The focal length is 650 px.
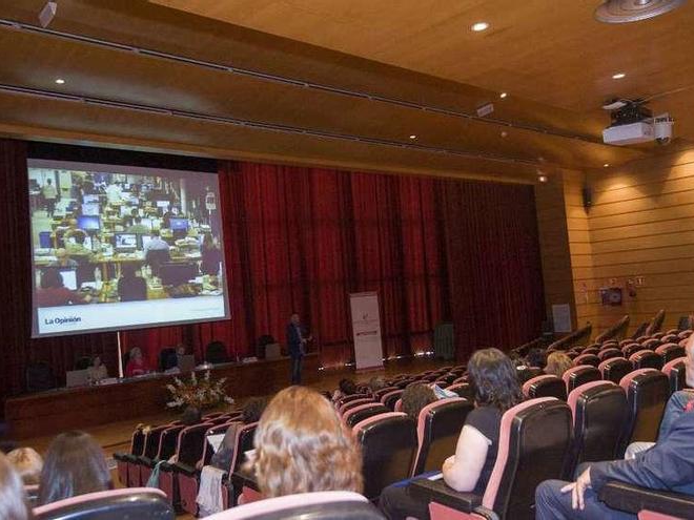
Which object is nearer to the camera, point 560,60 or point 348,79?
point 560,60

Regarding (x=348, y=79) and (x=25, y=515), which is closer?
(x=25, y=515)

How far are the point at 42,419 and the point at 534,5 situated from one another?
763 cm

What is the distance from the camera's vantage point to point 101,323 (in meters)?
9.99

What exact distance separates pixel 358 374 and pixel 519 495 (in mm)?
10638

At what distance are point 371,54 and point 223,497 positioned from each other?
3.77m

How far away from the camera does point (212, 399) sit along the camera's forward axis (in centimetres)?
966

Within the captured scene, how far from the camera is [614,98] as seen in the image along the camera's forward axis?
787 centimetres

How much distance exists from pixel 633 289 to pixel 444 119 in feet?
26.4

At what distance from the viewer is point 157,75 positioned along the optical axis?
765cm

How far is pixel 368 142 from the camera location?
1150 centimetres

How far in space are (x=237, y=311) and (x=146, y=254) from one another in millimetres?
2456

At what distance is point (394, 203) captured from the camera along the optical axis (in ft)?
50.3

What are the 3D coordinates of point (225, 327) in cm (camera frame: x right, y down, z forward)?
(-231, 128, 1221)

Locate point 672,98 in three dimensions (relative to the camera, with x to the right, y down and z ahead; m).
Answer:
(4.08, -2.03, 8.41)

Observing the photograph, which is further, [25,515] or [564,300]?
[564,300]

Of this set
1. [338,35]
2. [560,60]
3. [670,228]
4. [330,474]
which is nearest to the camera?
[330,474]

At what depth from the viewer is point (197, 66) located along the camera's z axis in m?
7.50

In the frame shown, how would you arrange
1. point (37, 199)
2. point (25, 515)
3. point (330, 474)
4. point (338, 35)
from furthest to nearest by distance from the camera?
point (37, 199) → point (338, 35) → point (330, 474) → point (25, 515)

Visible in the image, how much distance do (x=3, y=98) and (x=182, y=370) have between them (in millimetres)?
4717

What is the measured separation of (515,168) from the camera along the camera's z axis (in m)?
15.8

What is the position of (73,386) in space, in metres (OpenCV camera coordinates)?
(-3.89, 1.79, 9.01)

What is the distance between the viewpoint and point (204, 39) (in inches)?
272
